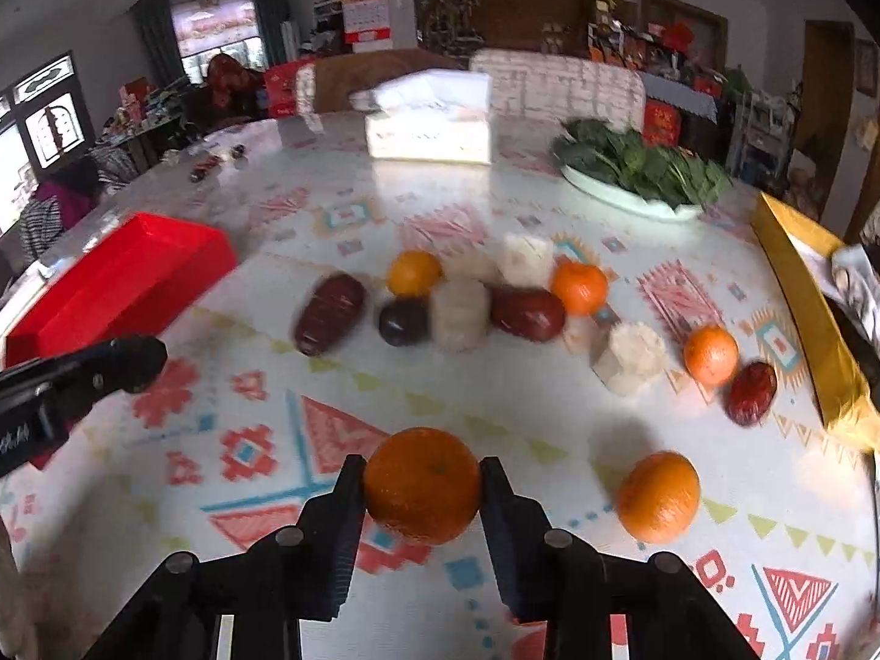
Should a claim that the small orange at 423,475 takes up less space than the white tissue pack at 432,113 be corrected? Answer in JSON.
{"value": "no"}

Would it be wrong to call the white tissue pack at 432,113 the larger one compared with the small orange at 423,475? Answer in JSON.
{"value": "no"}

